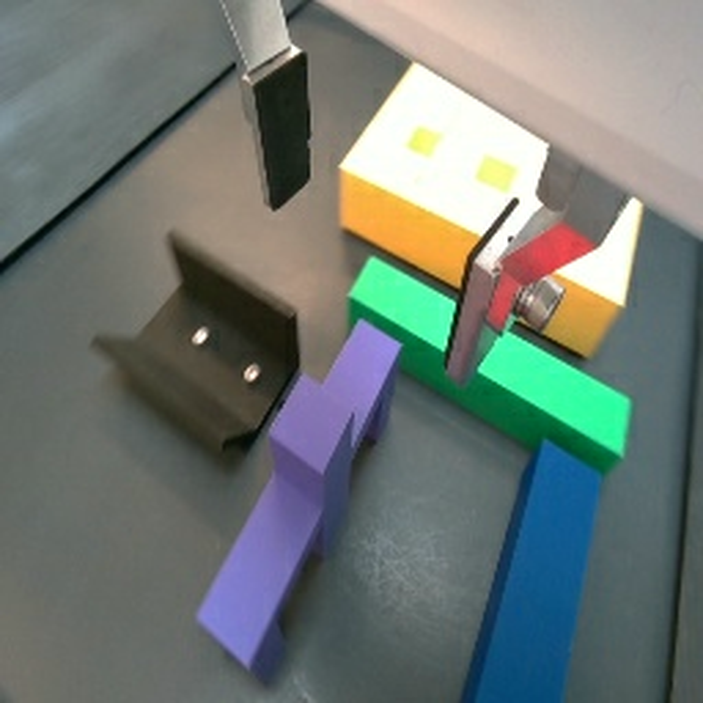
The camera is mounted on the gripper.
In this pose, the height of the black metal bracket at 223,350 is 5 cm.
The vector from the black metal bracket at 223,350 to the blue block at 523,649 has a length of 25 cm.
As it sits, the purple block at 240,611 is 7 cm tall.
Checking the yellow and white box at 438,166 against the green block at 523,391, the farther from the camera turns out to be the yellow and white box.
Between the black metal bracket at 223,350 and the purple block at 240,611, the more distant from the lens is the black metal bracket.
